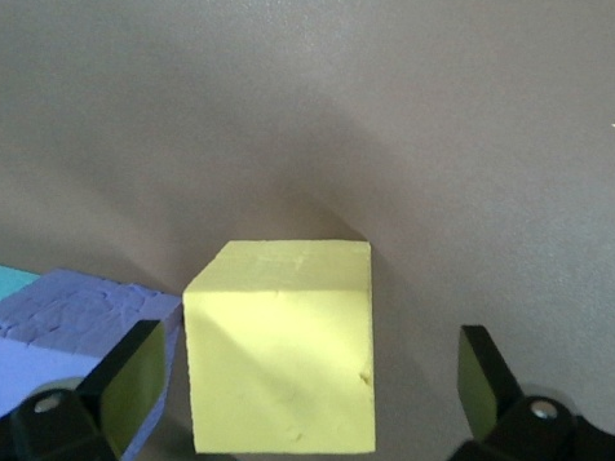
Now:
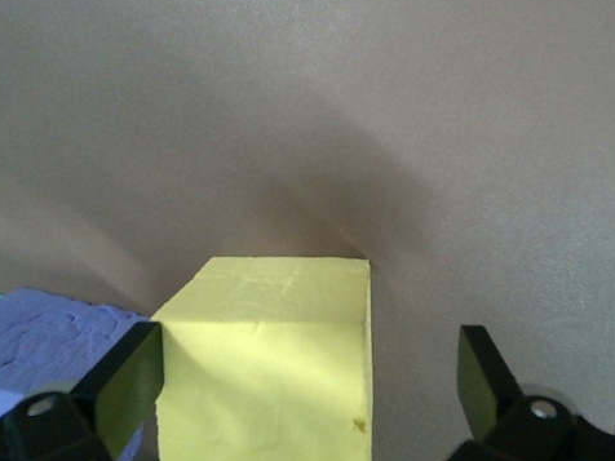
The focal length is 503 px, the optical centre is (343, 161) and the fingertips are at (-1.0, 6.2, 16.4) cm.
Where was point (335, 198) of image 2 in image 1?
[339, 187]
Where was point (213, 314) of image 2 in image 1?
[237, 286]
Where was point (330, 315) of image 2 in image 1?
[338, 285]
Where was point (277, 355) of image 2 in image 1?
[295, 319]
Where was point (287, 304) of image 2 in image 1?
[301, 277]
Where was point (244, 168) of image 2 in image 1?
[258, 161]
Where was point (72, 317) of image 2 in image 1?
[105, 293]
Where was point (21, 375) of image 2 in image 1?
[66, 338]
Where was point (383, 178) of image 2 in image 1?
[381, 170]
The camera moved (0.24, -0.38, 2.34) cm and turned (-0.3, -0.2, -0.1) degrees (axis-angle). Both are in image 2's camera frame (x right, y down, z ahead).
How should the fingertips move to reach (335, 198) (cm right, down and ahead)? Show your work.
Same point in image 1: (339, 187)
Lens distortion: small, but there's too little parallax to triangulate reliably
Estimated depth ≈ 19.4 cm
Right of the camera = (x - centre x) × depth / focal length = (335 - 343) × 19.4 / 503 = -0.3 cm
Down from the camera = (y - centre y) × depth / focal length = (198 - 161) × 19.4 / 503 = 1.4 cm
Offset = (right, down, depth) - fingertips = (-0.3, 1.4, 19.4) - (-1.0, 6.2, 16.4) = (0.7, -4.8, 3.0) cm
If I closed now, would that point be between the fingertips? no
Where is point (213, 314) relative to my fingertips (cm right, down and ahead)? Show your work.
Same point in image 1: (237, 286)
Lens distortion: small
Without the rotation = (237, 286) rotated by (0.3, 0.2, 0.1) degrees = (239, 283)
Disparity in y = 283 - 314 = -31 px
Pixels from centre = 283 - 161 = 122 px
Depth = (focal length × move down - pixels from centre × move ahead) / disparity = (503 × (-0.38) - 122 × 2.34) / (-31) = (-191.14 - 285.48) / (-31) = -476.62 / (-31) = 15.4 cm
Right of the camera = (x - centre x) × depth / focal length = (213 - 343) × 15.4 / 503 = -4.0 cm
Down from the camera = (y - centre y) × depth / focal length = (314 - 161) × 15.4 / 503 = 4.7 cm
Offset = (right, down, depth) - fingertips = (-4.0, 4.7, 15.4) - (-1.0, 6.2, 16.4) = (-3.0, -1.5, -1.0) cm
If I closed now, would that point be between the fingertips? maybe
